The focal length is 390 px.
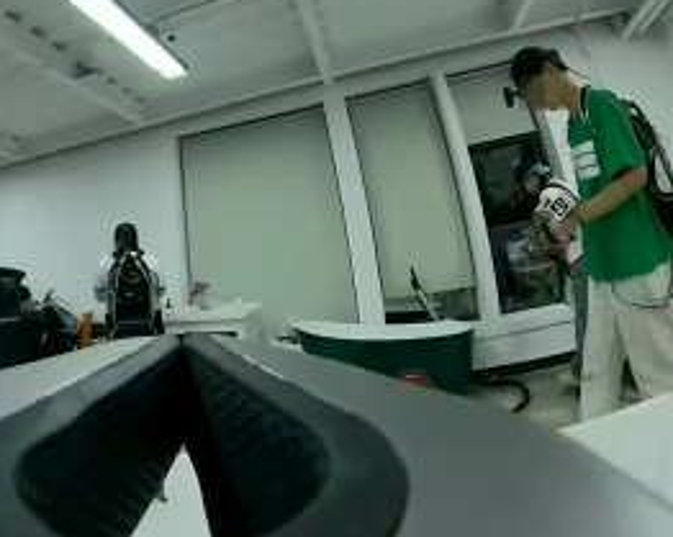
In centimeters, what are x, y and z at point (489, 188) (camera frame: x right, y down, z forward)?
(137.4, -63.9, 356.7)

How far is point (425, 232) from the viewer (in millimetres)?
3598

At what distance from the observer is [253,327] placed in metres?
3.334

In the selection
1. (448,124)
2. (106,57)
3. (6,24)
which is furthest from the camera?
(448,124)

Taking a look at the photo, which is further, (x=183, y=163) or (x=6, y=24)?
(x=183, y=163)

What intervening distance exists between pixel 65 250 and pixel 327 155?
3054 mm

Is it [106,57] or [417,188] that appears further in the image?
[417,188]

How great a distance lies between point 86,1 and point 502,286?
148.54 inches

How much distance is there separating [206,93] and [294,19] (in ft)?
4.089

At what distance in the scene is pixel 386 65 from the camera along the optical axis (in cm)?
344.7

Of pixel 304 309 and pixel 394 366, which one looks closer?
pixel 394 366

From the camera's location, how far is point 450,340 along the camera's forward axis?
9.279 feet

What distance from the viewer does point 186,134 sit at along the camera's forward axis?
3591mm

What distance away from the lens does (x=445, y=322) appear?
10.751 feet

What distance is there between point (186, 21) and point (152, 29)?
0.327 meters

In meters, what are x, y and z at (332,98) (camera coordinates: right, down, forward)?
(0.033, -1.551, 3.486)

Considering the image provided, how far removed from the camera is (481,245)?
3.466 meters

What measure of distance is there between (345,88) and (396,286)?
6.043ft

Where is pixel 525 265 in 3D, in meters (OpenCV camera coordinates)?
(1.635, 0.035, 3.563)

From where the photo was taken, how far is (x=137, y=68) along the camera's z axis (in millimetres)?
2676

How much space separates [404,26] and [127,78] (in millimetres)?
2539

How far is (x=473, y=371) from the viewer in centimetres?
345.5

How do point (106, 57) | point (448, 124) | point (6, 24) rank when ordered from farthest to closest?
point (448, 124)
point (106, 57)
point (6, 24)
